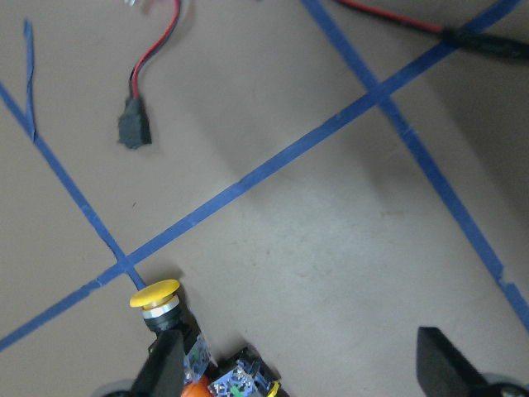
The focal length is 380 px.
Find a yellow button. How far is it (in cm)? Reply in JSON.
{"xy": [159, 293], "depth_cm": 28.5}
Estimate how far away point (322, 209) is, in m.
0.283
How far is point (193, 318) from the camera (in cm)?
31.8
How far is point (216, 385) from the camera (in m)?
0.291
